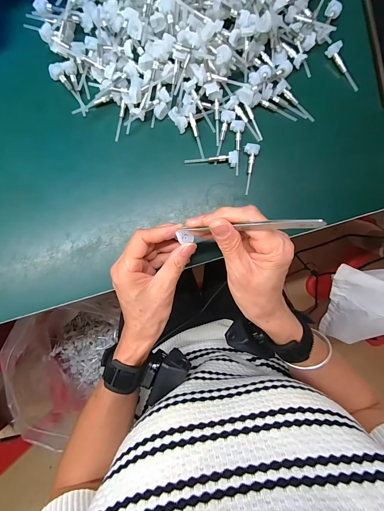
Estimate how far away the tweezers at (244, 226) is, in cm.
23.5
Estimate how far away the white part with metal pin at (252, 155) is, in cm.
34.2
